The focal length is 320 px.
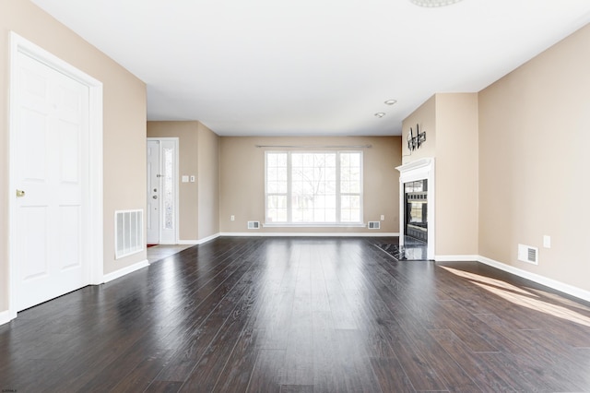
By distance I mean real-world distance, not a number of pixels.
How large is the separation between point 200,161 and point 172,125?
0.93 metres

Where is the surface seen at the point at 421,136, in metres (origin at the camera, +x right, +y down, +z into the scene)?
(2.10, -1.00, 5.39)

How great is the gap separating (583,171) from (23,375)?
4.35 metres

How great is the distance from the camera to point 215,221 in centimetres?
776

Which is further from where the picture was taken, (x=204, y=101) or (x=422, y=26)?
(x=204, y=101)

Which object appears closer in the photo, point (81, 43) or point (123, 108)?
point (81, 43)

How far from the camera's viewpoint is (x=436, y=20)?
2.84m

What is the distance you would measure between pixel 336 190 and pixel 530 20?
18.2 feet

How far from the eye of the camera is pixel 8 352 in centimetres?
188

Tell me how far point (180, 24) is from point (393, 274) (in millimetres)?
3451

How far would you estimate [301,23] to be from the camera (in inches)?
114

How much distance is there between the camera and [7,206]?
2.38 meters

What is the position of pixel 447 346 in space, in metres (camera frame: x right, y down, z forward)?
(0.92, 0.90, 1.96)

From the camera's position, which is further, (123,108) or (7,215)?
(123,108)

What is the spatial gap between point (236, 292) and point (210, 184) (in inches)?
183

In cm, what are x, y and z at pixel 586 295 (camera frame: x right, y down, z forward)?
(259, 88, 288)

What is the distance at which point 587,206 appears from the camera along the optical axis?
2.90 m

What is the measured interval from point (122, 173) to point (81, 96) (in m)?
0.93

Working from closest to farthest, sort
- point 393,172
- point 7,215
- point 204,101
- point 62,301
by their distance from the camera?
1. point 7,215
2. point 62,301
3. point 204,101
4. point 393,172

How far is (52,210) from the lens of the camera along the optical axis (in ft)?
9.60

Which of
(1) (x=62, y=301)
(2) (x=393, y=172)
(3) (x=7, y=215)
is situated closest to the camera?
(3) (x=7, y=215)

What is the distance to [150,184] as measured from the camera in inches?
266

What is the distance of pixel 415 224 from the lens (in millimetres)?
5598
